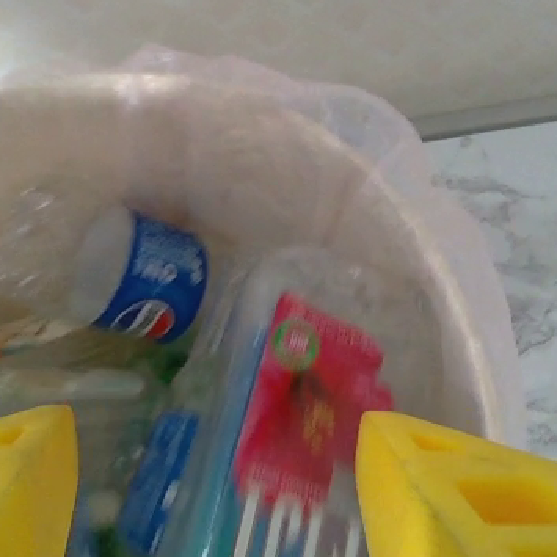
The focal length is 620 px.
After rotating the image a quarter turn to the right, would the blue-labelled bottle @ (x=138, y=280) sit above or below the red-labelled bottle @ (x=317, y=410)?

above

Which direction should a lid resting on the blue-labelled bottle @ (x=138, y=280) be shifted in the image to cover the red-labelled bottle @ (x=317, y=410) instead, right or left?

right

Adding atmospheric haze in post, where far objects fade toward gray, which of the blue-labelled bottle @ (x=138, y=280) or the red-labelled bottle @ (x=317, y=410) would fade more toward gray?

the blue-labelled bottle

